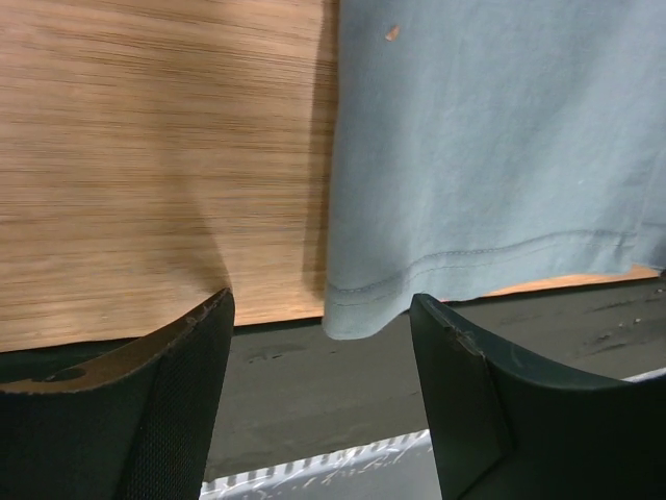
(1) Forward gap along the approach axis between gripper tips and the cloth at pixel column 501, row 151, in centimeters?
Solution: 3.8 centimeters
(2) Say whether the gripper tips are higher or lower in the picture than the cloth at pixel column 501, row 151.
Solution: lower
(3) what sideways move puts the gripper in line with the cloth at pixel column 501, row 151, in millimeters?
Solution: right 63 millimeters
